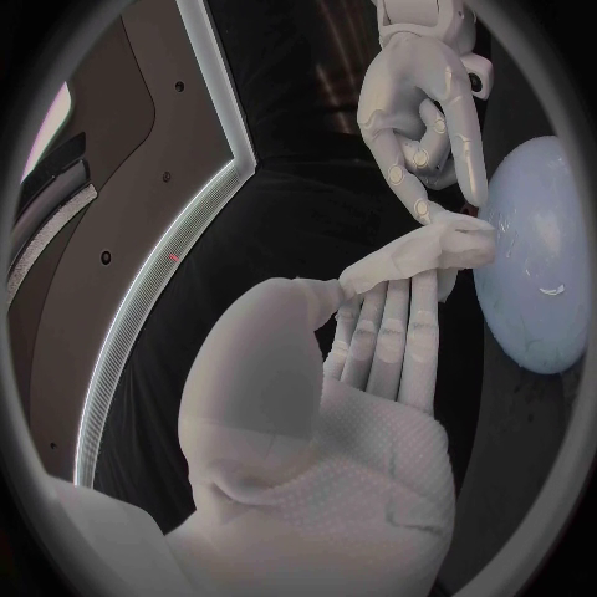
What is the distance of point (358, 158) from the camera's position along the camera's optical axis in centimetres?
104.3

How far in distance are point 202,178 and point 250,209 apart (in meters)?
0.498

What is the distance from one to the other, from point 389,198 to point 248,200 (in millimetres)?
1068

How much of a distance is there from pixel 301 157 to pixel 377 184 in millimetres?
685

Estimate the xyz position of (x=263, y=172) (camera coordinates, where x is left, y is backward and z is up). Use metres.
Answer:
(0.355, -1.423, 0.984)

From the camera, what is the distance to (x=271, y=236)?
1.017 metres

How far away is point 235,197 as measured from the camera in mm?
1357

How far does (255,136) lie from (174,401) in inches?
70.94

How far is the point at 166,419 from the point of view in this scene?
683 mm

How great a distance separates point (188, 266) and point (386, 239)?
4.463ft

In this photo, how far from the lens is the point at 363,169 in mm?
1033

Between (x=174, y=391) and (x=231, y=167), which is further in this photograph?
(x=231, y=167)

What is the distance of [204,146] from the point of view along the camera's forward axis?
1.027 meters

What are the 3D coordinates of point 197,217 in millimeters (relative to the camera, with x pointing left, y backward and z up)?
(852, -1182, 552)

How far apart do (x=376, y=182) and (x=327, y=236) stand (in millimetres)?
503

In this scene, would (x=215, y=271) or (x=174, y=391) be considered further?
(x=215, y=271)

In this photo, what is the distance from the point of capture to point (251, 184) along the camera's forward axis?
4.497 feet

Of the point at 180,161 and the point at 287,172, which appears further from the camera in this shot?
the point at 287,172

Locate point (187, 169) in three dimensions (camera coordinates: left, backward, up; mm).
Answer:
(884, -997, 819)

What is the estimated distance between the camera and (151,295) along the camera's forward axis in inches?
40.48

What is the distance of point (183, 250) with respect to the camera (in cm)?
117.0
